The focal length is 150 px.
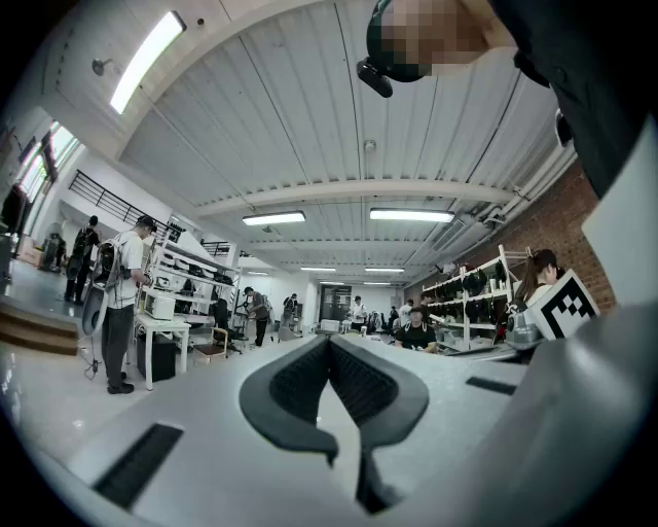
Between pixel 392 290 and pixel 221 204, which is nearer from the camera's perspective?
pixel 221 204

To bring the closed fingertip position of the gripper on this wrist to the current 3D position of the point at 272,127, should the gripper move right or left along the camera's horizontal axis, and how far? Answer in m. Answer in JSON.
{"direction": "left", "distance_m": 0.598}

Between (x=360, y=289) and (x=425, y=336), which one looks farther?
(x=360, y=289)

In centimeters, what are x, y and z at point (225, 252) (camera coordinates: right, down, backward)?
(-458.6, -42.5, -619.0)

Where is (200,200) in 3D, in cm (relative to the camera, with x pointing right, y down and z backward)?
(-251.2, -122.5, -243.3)

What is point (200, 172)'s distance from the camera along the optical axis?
1.784 m

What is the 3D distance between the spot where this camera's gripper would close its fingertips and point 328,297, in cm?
517.2

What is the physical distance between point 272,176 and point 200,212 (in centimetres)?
189.1

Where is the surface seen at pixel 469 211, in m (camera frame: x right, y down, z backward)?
(2.511, -0.904, -2.126)

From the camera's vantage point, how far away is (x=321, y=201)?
8.260ft

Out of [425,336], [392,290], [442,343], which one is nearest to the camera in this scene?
[425,336]

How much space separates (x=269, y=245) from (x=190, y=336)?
3008 mm

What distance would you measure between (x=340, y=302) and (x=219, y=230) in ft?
13.602

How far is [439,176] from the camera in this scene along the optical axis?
1.685 metres

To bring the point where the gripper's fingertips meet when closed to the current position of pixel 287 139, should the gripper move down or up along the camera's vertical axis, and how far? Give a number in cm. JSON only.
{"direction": "up", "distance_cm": 143.7}

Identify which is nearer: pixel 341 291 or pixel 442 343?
pixel 442 343

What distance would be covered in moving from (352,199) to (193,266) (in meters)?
3.132

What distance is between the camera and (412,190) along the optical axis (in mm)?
1805

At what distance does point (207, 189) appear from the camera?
2.183m

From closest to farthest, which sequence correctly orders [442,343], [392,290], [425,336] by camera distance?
[425,336] < [442,343] < [392,290]

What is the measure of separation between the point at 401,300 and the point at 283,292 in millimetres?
4033

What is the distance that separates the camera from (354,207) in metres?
2.616

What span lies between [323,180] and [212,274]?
2.879 meters

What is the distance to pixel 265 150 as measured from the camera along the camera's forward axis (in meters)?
1.584

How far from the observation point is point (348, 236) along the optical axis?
3676mm

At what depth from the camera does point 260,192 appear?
2.275m

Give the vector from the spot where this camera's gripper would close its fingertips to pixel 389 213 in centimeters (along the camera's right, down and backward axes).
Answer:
(84.7, -73.8, -193.5)
